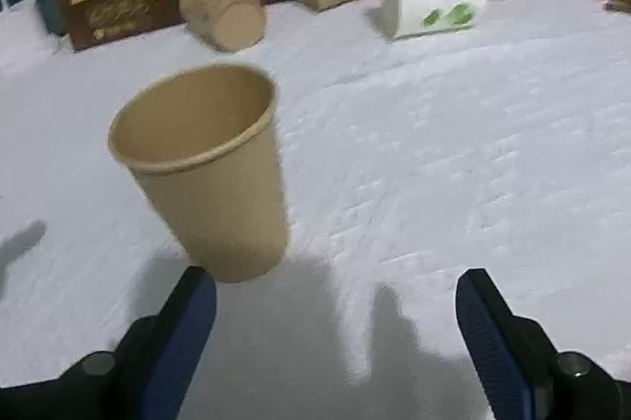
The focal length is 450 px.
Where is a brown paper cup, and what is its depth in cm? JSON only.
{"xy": [194, 112], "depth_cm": 20.7}
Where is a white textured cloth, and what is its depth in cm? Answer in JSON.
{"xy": [544, 145], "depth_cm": 25.1}
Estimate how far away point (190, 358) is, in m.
0.094
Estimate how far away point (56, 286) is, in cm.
21.0
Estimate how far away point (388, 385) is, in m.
0.157
